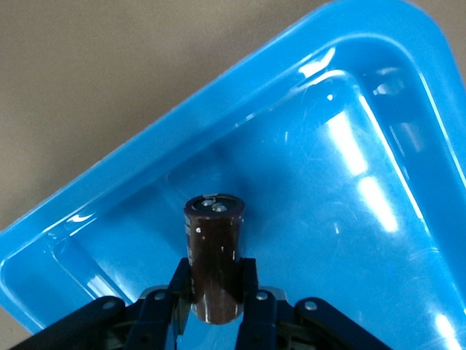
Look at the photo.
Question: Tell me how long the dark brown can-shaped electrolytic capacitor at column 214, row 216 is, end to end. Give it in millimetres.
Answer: about 65 millimetres

